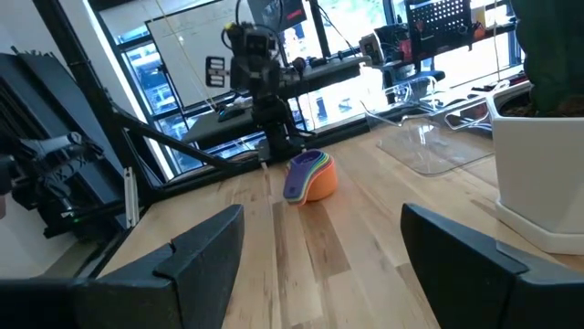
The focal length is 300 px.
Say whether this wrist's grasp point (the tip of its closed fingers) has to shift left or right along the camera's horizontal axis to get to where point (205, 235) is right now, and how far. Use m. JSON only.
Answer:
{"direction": "left", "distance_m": 0.035}

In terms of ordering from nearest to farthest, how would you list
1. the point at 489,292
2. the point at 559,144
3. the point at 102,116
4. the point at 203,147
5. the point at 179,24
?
the point at 489,292, the point at 559,144, the point at 102,116, the point at 203,147, the point at 179,24

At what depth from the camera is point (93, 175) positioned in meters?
2.721

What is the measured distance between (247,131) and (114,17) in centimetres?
337.1

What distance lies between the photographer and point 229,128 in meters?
1.115

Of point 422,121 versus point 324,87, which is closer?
point 422,121

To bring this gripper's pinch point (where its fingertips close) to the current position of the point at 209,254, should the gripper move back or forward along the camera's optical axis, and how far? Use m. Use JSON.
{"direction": "back", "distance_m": 0.035}

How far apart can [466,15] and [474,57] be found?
809 mm

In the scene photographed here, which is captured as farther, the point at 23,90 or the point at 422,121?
the point at 23,90

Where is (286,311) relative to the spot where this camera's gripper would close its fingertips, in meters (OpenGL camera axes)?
(-0.023, -0.136, -0.206)

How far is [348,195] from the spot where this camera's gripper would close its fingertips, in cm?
39.9

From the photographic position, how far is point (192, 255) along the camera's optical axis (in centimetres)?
6.7

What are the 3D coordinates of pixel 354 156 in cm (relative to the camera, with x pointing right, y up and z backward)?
(12.5, 2.1, -64.6)

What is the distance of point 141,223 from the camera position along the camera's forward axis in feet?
2.176

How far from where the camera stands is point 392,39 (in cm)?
262.2

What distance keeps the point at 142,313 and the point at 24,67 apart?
11.594 feet

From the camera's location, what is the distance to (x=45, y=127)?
8.100 feet

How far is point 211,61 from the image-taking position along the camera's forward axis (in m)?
0.553

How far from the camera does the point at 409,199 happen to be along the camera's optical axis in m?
0.435

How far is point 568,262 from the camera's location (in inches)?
10.40

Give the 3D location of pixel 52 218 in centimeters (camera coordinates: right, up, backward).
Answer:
(-64.1, -13.7, -76.5)

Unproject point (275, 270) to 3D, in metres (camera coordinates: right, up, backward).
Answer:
(-0.029, -0.134, -0.381)

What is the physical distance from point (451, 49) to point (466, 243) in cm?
295.0

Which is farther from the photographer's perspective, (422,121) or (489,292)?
(422,121)

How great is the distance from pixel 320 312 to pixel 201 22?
3508 millimetres

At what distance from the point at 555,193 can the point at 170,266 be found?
31.3cm

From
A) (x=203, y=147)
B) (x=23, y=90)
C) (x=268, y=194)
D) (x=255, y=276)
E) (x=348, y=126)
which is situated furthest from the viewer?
(x=23, y=90)
